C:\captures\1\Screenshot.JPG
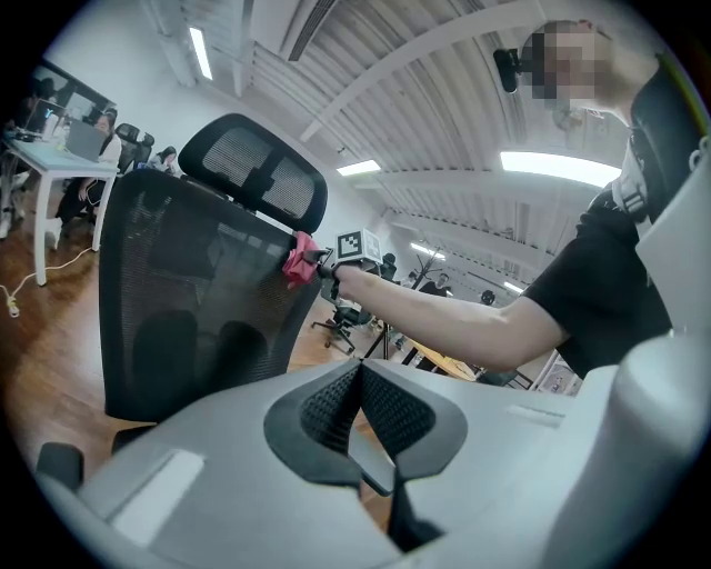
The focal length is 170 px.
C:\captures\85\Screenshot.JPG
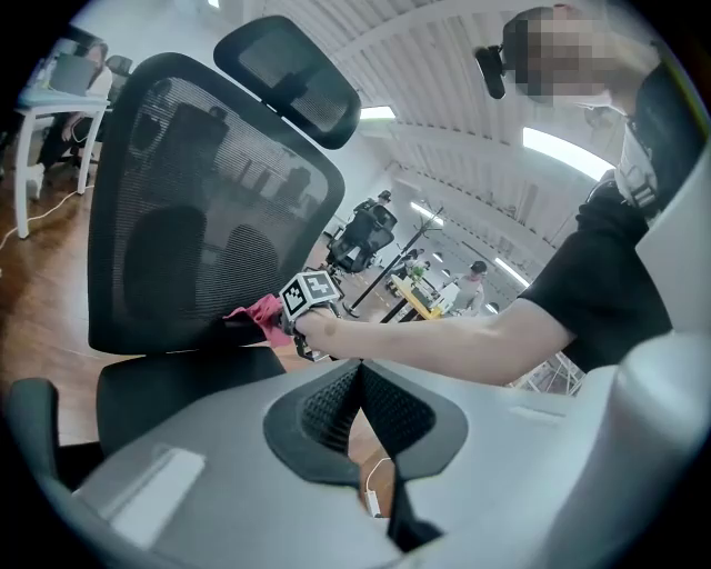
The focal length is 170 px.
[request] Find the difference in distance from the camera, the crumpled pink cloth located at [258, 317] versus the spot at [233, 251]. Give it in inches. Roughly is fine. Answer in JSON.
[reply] {"result_in": 3}
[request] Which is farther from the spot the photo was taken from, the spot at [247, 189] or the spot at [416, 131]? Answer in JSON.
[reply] {"result": "spot at [416, 131]"}
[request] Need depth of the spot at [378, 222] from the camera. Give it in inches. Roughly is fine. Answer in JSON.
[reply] {"result_in": 65}
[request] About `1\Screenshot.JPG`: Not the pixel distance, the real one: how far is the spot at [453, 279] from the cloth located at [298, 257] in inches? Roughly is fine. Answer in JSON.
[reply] {"result_in": 209}
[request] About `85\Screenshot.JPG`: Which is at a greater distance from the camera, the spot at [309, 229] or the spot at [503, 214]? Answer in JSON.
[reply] {"result": "spot at [503, 214]"}
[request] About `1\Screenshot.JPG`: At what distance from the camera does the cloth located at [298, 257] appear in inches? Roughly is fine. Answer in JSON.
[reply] {"result_in": 15}
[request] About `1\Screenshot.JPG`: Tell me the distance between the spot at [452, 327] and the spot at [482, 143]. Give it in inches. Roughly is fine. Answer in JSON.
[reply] {"result_in": 90}
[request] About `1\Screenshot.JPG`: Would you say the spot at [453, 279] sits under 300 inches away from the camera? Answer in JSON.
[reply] {"result": true}
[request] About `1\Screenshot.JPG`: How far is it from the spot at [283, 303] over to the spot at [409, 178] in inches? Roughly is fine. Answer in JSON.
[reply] {"result_in": 122}
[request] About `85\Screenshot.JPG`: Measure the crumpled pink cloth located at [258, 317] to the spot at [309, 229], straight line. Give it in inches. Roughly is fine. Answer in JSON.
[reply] {"result_in": 9}
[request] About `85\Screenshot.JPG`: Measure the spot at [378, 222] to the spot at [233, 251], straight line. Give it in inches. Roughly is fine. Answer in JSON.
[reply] {"result_in": 61}
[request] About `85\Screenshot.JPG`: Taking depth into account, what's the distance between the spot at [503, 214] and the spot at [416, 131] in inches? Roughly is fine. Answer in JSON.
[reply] {"result_in": 86}
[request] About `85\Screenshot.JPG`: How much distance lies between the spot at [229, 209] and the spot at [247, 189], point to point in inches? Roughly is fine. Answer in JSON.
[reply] {"result_in": 2}
